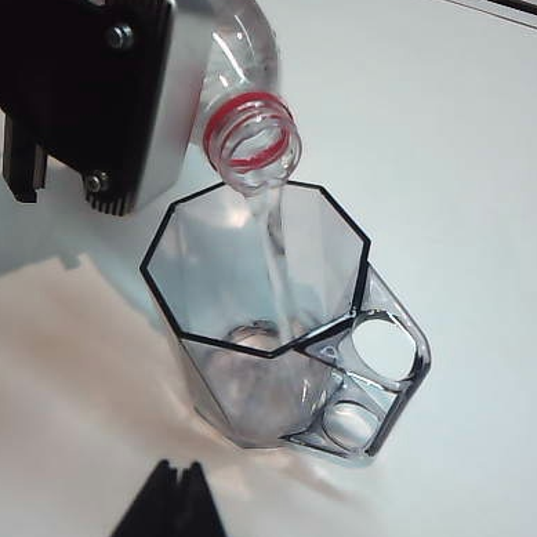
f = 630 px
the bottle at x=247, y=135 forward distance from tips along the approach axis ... 14.1 centimetres
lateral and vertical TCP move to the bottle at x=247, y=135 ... right by 0.8 centimetres, up by 0.1 centimetres
